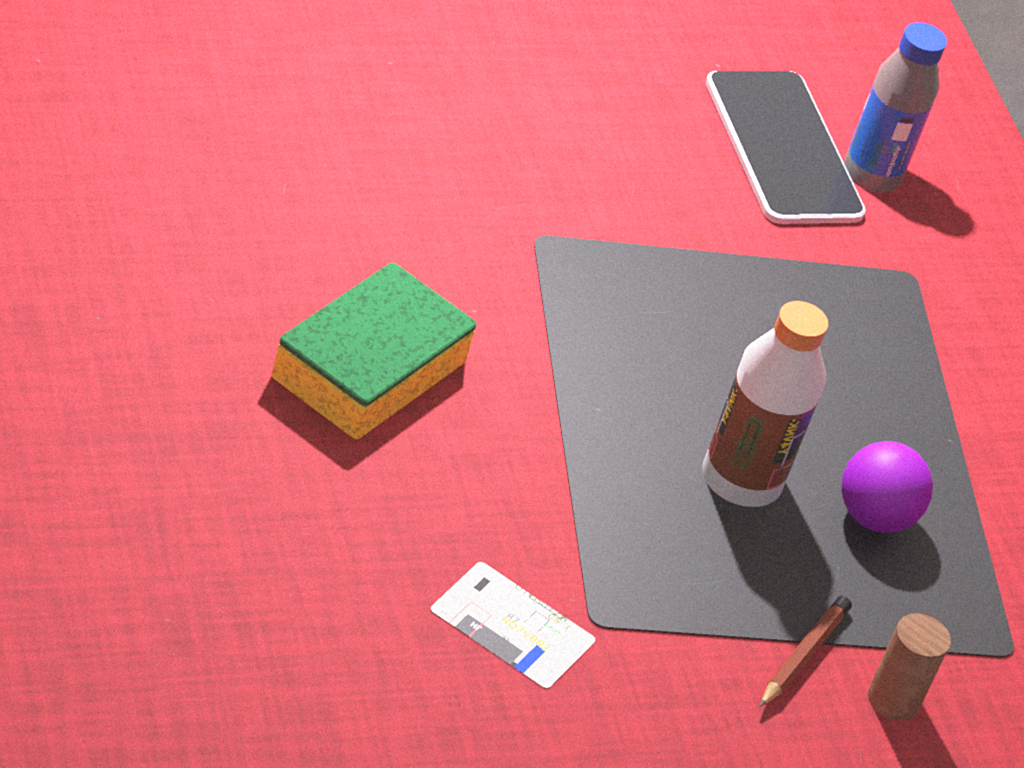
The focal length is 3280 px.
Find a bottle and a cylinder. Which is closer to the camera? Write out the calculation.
Bottle: at (896, 110), depth ≈ 224.6 cm
Cylinder: at (909, 666), depth ≈ 191.3 cm
Depths: 191.3 < 224.6
Closer to the camera: cylinder
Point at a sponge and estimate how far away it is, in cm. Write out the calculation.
Position in the image: (373, 350)
Edges: (337, 298), (411, 400)
Apparent span = sqrt((411 - 337)^2 + (400 - 298)^2) = 126 px
Actual span ≈ 7.9 cm
Distance = focal length * actual span / apparent span = 3280 * 7.9 / 126 = 205.7 cm
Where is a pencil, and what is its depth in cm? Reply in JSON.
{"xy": [806, 648], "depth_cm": 195.4}
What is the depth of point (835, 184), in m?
2.279
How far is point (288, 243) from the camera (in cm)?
212.4
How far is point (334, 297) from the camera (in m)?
2.098
